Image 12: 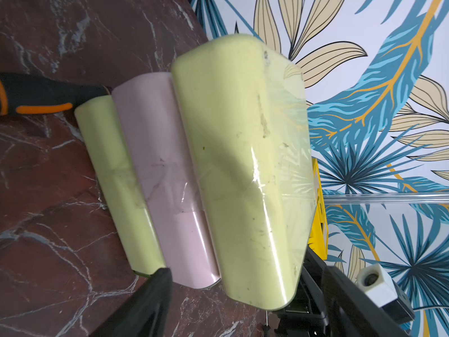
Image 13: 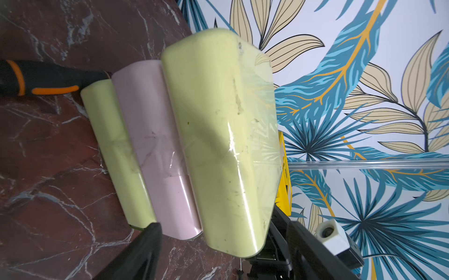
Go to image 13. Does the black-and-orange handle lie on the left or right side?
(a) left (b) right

(a) left

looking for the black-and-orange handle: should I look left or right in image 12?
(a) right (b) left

(b) left

